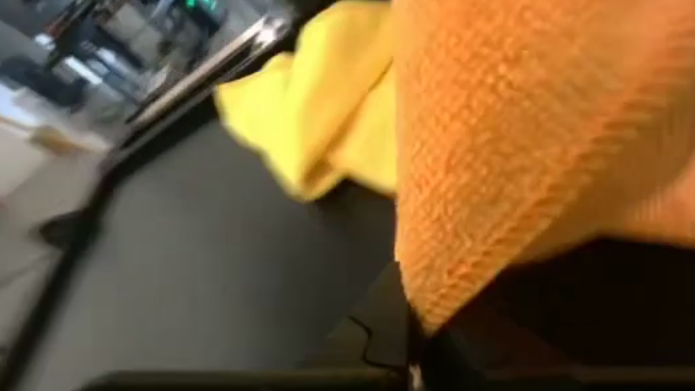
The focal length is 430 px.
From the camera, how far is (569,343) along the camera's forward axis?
5.37 inches

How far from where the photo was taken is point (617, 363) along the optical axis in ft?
0.409

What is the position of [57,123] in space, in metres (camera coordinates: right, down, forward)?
(-2.484, -0.620, 3.833)

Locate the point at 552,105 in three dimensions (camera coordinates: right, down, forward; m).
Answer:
(0.037, -0.016, 0.077)

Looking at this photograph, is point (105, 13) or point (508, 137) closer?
point (508, 137)

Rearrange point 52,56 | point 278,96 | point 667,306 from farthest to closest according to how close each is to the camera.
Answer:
point 52,56, point 278,96, point 667,306

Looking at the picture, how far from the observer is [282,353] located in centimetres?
21.6

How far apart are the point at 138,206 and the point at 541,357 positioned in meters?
0.487

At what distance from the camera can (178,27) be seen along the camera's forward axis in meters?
4.282

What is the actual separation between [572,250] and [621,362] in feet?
0.139

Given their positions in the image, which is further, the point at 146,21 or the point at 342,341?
the point at 146,21

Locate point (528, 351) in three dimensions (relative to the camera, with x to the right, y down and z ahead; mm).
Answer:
(26, 23, 60)

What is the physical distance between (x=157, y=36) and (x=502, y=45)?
475.8 centimetres

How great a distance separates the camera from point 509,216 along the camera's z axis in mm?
78

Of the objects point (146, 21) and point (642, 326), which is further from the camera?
point (146, 21)

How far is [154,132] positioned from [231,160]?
0.230 metres

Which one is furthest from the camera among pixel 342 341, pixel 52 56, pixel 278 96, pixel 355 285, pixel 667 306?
pixel 52 56

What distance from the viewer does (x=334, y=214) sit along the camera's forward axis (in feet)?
0.831

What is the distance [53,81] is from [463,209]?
15.621 feet

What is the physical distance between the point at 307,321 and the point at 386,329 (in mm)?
157

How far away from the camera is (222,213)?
0.343 metres

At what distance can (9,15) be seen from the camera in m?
3.664

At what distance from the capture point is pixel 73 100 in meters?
4.056
